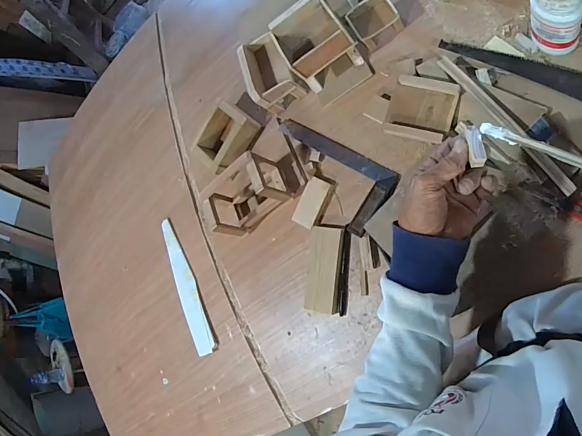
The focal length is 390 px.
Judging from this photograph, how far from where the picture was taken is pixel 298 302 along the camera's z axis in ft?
2.205

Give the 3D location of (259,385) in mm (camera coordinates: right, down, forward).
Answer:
(-79, 315, 708)

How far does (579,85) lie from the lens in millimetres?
436

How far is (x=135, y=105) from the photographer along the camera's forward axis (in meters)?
1.072

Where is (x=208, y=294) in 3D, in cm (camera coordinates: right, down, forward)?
(-18.0, 15.2, 79.7)

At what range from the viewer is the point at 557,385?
215 millimetres

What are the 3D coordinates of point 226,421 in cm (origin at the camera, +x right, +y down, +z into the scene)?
(-16.8, 41.8, 75.5)

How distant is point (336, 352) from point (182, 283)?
0.391 meters

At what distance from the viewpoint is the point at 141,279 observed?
94.4cm

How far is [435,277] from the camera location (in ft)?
1.131

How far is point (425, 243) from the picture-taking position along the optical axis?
0.345 meters

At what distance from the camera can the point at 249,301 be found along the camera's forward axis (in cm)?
73.5

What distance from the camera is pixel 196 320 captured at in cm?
80.1
